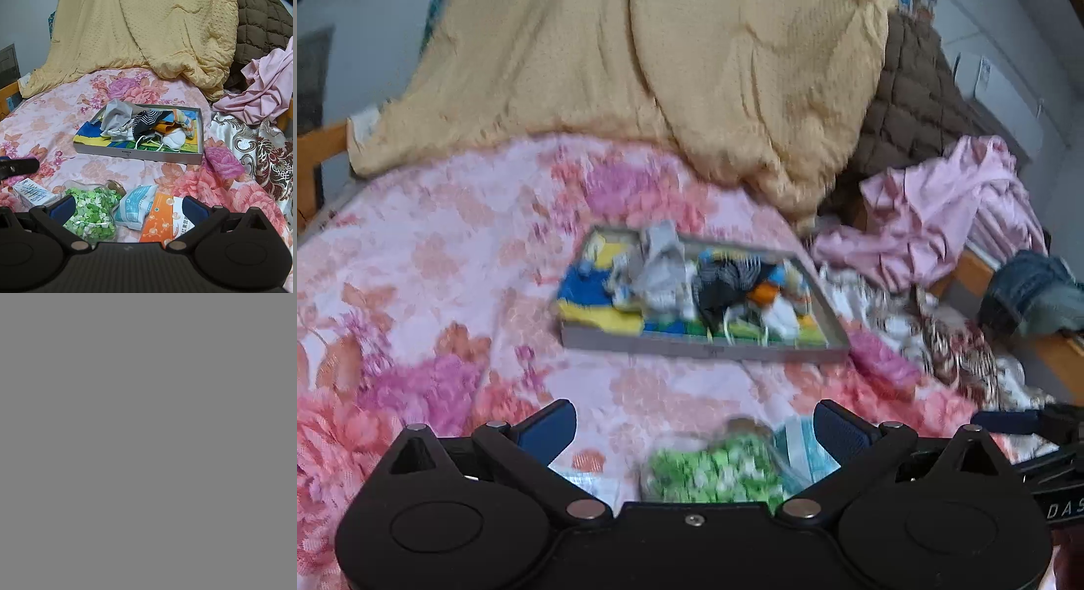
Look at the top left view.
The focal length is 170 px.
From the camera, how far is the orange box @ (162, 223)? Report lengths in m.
0.243
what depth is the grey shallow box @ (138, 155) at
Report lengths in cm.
41.6
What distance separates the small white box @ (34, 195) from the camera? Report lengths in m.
0.306
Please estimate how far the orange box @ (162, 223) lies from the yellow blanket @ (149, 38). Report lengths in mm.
836
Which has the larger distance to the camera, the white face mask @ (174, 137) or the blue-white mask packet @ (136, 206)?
white face mask
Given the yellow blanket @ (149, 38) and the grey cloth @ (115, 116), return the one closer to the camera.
grey cloth
